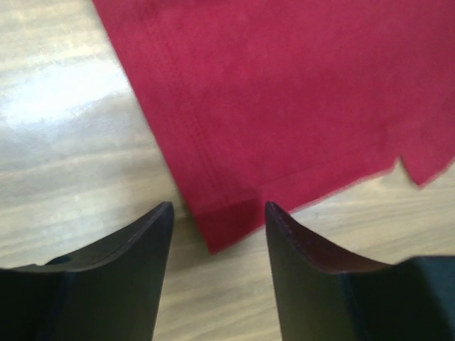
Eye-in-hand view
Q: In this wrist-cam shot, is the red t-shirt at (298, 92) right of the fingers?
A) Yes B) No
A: A) Yes
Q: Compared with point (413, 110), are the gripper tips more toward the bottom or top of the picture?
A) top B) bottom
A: B) bottom
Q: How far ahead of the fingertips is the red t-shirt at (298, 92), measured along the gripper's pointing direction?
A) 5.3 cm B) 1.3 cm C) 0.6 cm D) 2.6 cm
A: A) 5.3 cm
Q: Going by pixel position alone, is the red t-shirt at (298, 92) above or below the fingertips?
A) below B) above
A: B) above
